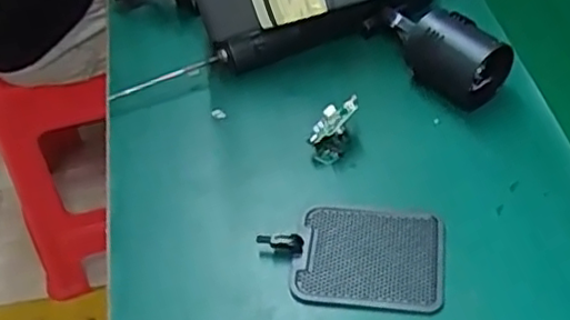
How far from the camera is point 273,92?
0.595m

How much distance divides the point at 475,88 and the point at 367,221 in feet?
0.490

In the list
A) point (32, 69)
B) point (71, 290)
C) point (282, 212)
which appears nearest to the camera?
point (282, 212)

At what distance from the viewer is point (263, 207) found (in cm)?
51.4

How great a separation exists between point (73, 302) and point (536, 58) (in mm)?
985

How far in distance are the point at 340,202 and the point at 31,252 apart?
1.132 m

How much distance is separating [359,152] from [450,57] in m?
0.103

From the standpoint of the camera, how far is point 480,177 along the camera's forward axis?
52.3 centimetres

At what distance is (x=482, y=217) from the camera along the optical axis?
499 millimetres

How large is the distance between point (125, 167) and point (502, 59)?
307 mm

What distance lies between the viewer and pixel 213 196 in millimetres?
527

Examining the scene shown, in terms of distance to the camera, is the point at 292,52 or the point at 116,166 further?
the point at 292,52

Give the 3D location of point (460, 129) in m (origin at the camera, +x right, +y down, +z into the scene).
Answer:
(0.138, -0.024, 0.557)

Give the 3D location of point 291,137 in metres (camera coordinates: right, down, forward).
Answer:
(0.005, -0.018, 0.556)

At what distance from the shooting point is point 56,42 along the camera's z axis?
982 millimetres

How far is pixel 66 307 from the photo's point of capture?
1368 mm

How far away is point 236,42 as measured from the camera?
589 millimetres

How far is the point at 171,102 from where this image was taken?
0.591m

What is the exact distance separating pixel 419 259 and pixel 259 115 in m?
0.185

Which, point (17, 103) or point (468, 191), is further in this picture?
point (17, 103)

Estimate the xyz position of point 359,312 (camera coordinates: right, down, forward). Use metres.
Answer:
(0.048, 0.098, 0.452)

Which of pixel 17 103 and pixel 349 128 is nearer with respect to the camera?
pixel 349 128

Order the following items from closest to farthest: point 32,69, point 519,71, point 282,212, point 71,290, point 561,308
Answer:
point 561,308 → point 282,212 → point 519,71 → point 32,69 → point 71,290
